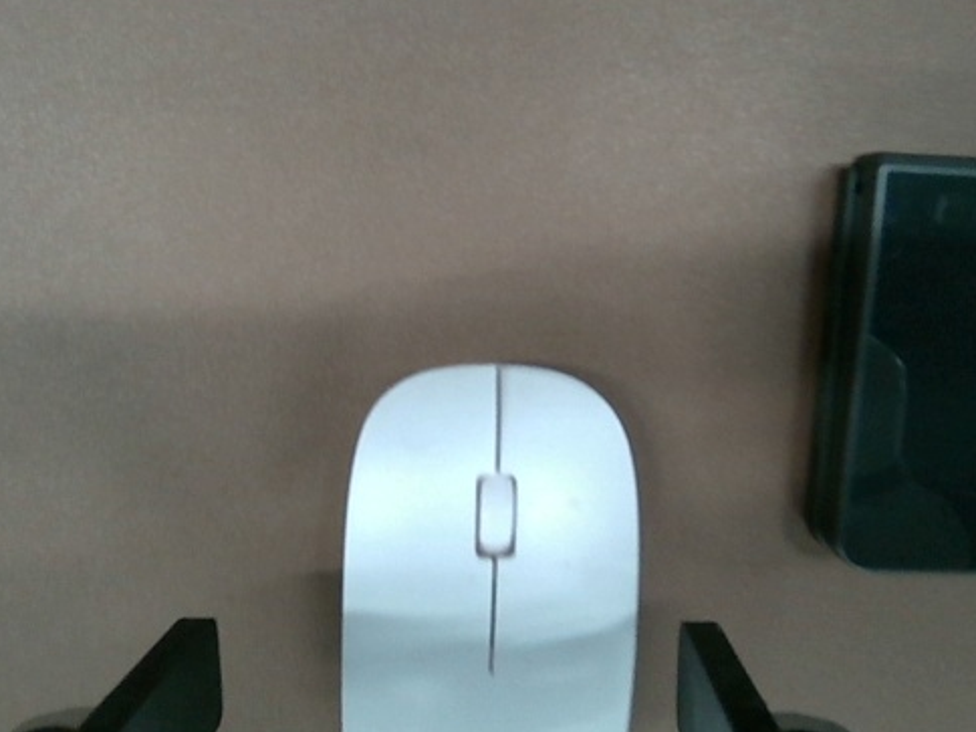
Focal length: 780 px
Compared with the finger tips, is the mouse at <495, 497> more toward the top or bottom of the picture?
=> top
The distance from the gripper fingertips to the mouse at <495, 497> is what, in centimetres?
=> 4.8
